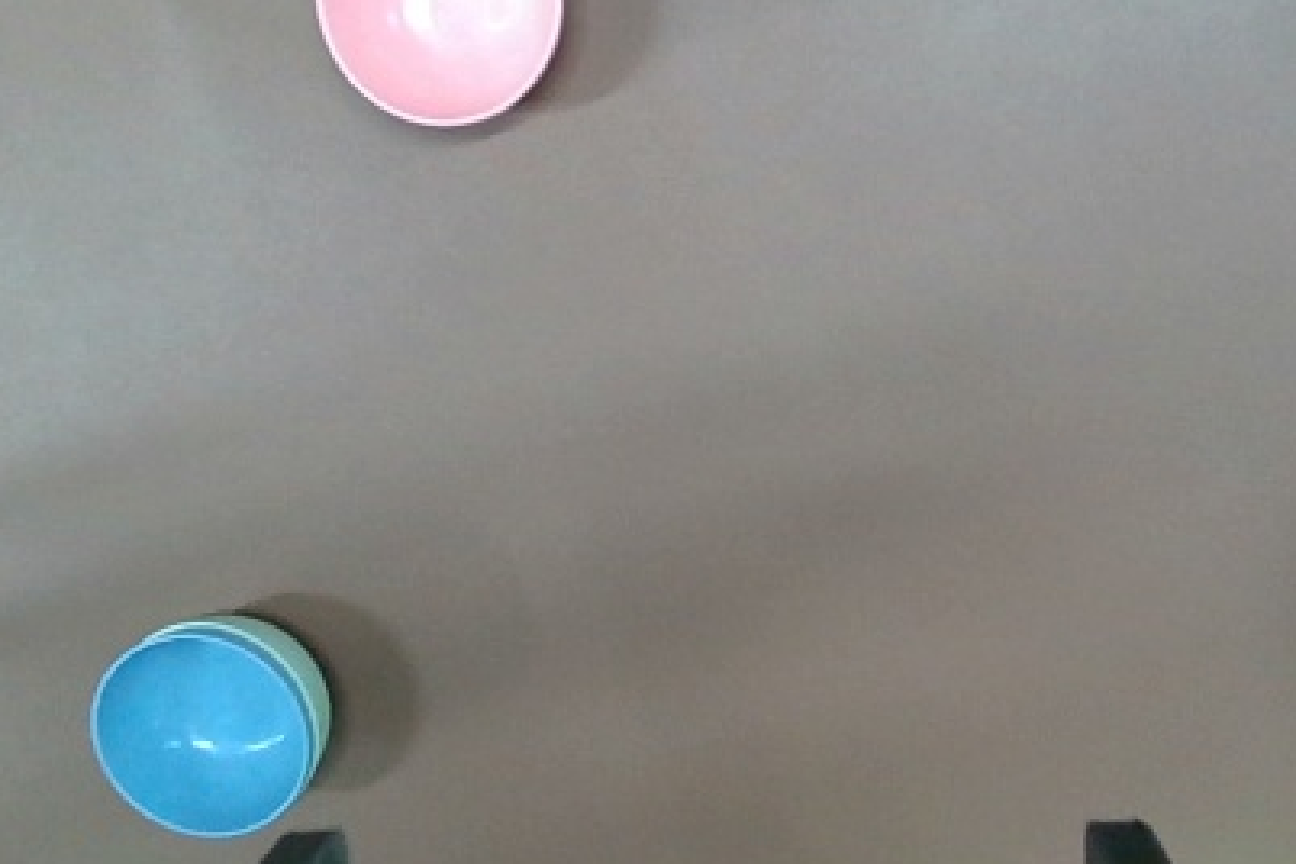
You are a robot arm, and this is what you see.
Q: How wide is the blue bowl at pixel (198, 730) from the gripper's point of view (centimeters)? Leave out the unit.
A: 14.4
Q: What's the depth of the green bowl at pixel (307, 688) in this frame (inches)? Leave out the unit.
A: 30.2
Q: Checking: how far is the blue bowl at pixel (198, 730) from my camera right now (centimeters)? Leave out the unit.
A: 78.6
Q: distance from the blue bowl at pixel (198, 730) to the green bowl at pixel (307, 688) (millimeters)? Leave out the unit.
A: 87
